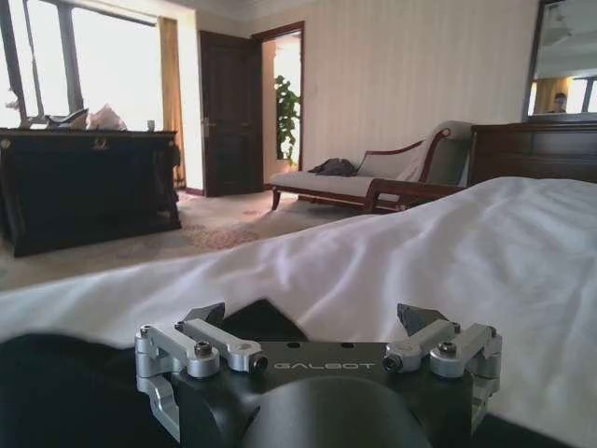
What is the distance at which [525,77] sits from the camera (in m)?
2.85

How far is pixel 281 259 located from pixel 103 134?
268.5cm

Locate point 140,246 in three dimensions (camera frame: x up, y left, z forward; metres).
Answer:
(-0.150, 1.127, 2.665)

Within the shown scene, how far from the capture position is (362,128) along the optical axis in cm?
391.0

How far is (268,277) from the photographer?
367mm

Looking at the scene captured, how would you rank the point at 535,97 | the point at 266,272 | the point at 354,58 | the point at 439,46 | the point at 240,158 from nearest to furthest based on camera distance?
1. the point at 266,272
2. the point at 535,97
3. the point at 439,46
4. the point at 354,58
5. the point at 240,158

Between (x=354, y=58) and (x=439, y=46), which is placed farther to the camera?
(x=354, y=58)

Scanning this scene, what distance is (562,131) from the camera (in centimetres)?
237.1

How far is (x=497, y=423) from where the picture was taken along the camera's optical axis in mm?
188

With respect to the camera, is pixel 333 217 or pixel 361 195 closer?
pixel 361 195

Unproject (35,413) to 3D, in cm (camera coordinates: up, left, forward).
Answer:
(-9.4, 13.1, 18.3)

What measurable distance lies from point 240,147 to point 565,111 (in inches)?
138.70

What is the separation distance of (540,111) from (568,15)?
2.134 ft

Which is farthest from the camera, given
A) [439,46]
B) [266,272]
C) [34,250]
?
[439,46]

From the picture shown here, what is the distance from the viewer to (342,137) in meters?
4.10

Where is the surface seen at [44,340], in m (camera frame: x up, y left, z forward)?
(-0.074, 0.163, 0.236)

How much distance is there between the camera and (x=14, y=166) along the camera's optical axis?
2.35 meters

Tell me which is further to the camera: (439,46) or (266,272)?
(439,46)

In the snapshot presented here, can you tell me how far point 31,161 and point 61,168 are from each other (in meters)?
0.18

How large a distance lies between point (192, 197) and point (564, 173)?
12.737 ft

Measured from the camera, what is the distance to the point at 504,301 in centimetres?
32.2

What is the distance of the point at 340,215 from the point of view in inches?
145.96

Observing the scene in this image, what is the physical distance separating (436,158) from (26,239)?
9.704 feet
